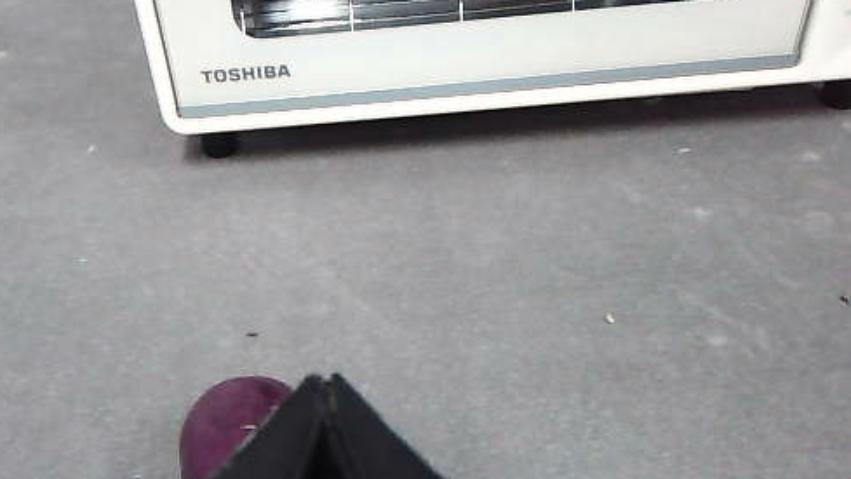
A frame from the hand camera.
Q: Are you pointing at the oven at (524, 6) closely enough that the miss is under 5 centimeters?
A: no
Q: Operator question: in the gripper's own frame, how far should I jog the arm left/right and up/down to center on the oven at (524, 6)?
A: 8.9 centimeters to the right / 4.5 centimeters up
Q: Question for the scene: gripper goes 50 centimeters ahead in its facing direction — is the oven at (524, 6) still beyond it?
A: no
